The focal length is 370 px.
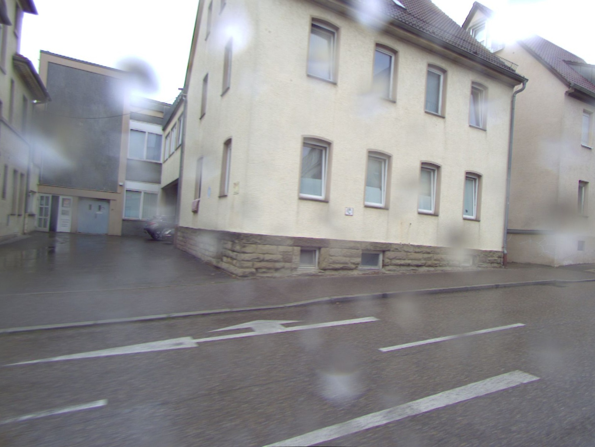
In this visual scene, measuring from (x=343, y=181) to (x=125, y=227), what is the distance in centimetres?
1872

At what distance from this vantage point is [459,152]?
12.2 metres

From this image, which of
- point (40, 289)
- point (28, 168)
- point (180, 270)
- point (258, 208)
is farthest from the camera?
point (28, 168)

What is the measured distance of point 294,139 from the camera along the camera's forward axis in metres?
9.45

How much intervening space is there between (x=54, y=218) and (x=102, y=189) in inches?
253

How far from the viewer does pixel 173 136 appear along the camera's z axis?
1997 centimetres

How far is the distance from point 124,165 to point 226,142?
16.0 meters

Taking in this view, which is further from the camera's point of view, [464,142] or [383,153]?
[464,142]

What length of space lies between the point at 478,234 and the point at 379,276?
500cm

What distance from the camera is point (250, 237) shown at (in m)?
8.94

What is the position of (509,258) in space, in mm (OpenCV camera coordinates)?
(9722, 1551, 16333)

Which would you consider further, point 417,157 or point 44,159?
point 44,159

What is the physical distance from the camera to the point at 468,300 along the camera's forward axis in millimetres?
12602

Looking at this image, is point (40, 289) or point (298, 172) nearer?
point (40, 289)

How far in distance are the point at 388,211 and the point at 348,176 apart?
1.75 m

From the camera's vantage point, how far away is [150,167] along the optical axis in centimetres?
2473

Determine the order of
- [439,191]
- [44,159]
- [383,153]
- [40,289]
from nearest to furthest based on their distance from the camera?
[40,289], [383,153], [439,191], [44,159]

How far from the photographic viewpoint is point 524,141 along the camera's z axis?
1621 cm

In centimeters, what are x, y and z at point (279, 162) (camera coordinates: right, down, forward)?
(-44, -147, 927)

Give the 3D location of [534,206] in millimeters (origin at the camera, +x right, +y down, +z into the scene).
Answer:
(10402, -710, 15551)

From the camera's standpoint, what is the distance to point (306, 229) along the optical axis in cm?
966

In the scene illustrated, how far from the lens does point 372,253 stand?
1094 cm

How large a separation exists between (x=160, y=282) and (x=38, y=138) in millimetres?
19517
